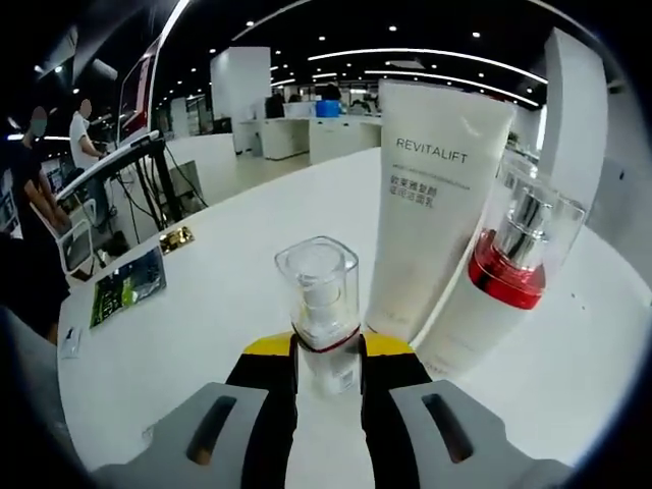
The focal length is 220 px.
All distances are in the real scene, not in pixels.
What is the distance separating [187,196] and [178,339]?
82.81 inches

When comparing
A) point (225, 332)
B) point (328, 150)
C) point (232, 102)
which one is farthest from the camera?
point (232, 102)

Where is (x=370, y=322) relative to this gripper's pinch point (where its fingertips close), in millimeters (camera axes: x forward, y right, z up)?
(20, 20, -5)

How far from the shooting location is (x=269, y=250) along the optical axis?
0.281 metres

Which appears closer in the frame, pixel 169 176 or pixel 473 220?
pixel 473 220

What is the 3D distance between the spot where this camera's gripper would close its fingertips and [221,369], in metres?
0.118

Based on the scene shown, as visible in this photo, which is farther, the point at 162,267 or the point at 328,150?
the point at 328,150

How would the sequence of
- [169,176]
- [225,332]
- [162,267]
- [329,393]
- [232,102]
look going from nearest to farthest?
[329,393], [225,332], [162,267], [169,176], [232,102]

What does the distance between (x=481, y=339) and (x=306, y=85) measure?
244.05 inches

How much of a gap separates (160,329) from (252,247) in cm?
16.7

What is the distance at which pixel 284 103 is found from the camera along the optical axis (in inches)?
113.95

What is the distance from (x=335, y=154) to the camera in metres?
2.599

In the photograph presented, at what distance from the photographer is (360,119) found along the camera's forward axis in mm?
2408

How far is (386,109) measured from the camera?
8.2 centimetres

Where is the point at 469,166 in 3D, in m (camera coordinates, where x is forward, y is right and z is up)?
(0.065, 0.053, 0.028)

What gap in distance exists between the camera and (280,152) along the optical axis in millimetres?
3372

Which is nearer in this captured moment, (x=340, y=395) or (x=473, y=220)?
(x=473, y=220)

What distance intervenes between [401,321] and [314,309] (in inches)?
2.78

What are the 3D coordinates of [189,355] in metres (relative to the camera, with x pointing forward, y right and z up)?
(0.150, -0.129, -0.107)

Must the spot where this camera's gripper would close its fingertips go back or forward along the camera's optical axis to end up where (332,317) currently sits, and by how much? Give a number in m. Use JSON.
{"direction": "back", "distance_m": 0.045}

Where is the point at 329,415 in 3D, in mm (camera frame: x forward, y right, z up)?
(119, 1, -128)

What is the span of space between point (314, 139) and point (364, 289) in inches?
111.09

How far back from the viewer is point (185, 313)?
188mm

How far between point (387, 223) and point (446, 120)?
2.25 inches

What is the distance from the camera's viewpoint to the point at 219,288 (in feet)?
0.729

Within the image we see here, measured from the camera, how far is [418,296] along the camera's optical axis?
10.6 centimetres

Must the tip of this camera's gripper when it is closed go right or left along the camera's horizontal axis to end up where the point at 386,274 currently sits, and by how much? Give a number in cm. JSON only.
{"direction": "right", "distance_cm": 2.1}
